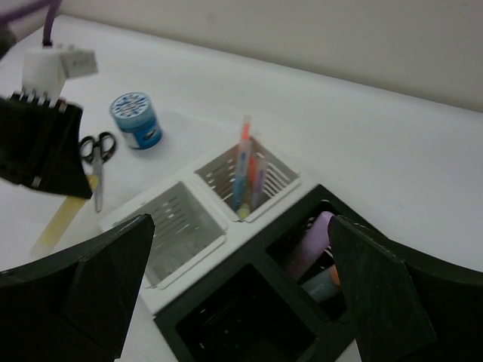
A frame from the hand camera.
(1) Which side, left or right, should the arm veer to avoid clipping the scissors?
Solution: Right
(2) If I draw an arrow from the gripper to the scissors, does it point right or left?
Solution: Left
